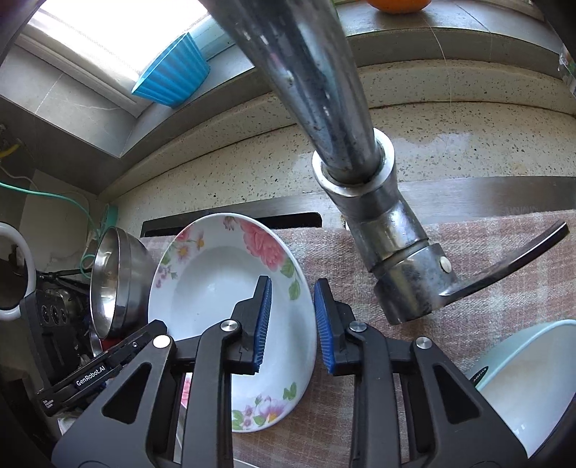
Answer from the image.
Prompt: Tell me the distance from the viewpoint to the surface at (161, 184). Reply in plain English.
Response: Estimated at 14.4 inches.

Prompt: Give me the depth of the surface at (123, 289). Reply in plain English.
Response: About 6.6 inches.

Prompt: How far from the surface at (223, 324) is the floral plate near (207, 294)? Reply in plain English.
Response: The distance is about 4.9 inches.

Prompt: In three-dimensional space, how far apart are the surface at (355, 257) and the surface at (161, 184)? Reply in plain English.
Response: The distance is about 14.9 inches.

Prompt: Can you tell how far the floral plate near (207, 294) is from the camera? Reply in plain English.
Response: Maybe 7.5 inches.

